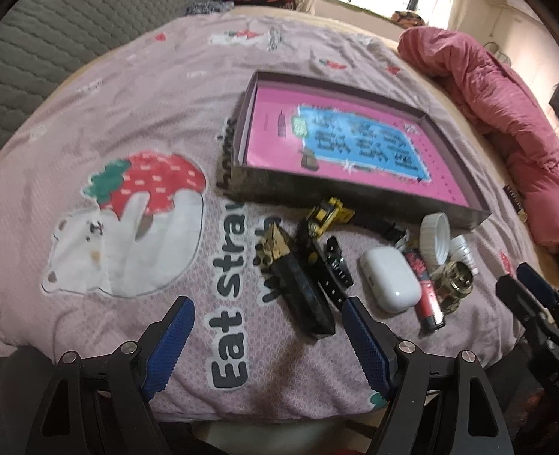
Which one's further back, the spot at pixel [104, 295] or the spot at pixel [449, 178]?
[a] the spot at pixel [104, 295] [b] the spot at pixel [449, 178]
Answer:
[b]
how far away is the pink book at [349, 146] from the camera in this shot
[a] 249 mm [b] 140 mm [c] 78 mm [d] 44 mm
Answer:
[a]
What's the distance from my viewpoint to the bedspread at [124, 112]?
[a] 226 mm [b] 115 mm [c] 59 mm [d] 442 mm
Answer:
[a]
